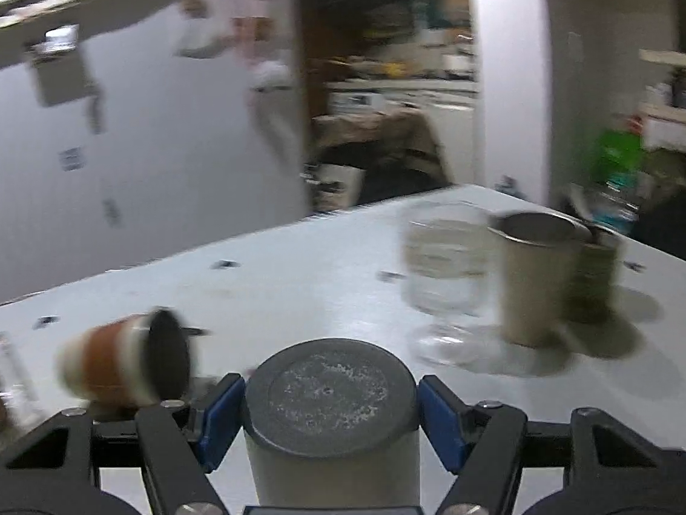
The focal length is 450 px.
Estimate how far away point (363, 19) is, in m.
3.29
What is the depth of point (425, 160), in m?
1.45
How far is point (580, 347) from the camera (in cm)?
36.1
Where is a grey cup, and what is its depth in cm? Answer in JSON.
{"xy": [332, 426], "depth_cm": 11.5}
